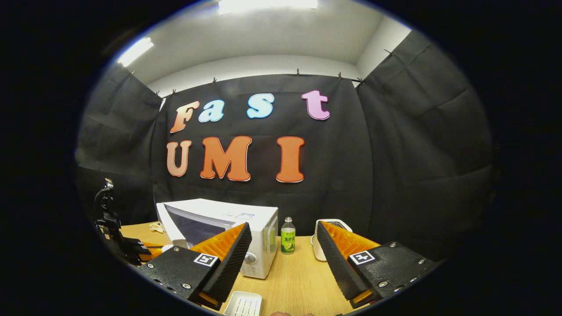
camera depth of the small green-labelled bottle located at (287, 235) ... 505 mm.
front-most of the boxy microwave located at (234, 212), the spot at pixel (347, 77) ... The boxy microwave located at (234, 212).
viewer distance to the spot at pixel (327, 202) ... 746 mm.
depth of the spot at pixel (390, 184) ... 619 mm.
